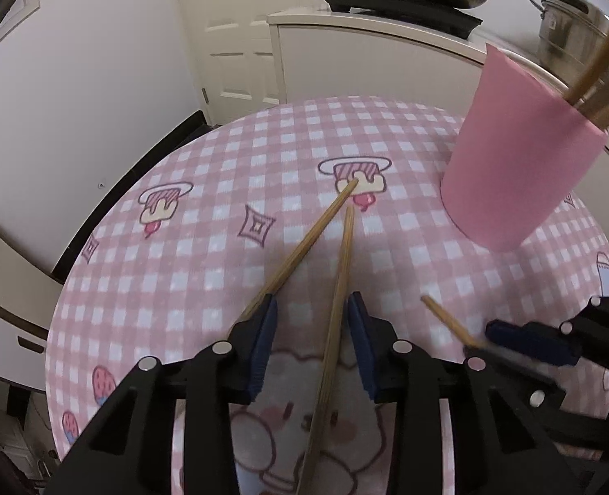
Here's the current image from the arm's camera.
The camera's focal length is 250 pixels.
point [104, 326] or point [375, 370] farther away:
Point [104, 326].
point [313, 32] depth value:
11.9 in.
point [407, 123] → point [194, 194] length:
7.7 in.
